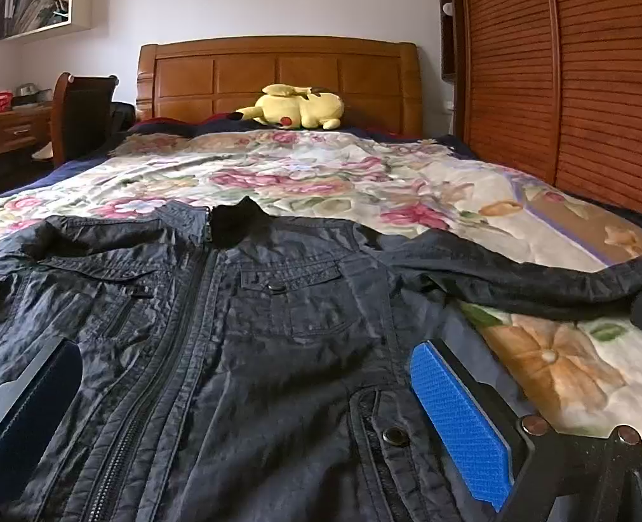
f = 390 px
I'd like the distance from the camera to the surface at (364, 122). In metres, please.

1.889

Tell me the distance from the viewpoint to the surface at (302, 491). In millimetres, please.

113

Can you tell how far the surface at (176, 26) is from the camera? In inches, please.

68.4

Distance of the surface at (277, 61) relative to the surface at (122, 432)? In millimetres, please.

1987

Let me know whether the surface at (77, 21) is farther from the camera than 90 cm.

Yes.

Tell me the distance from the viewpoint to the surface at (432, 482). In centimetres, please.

12.0

